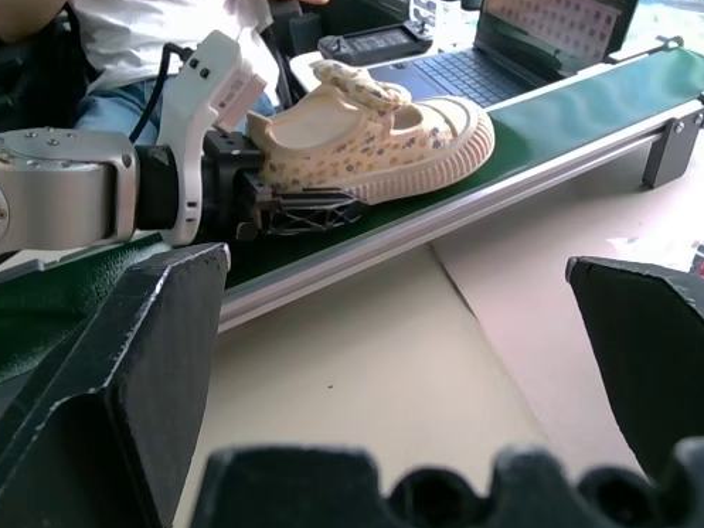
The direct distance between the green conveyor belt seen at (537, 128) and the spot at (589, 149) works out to 1.6 in.
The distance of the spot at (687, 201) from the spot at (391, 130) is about 10.6 in.
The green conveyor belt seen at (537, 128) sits 16.0 in from the camera.
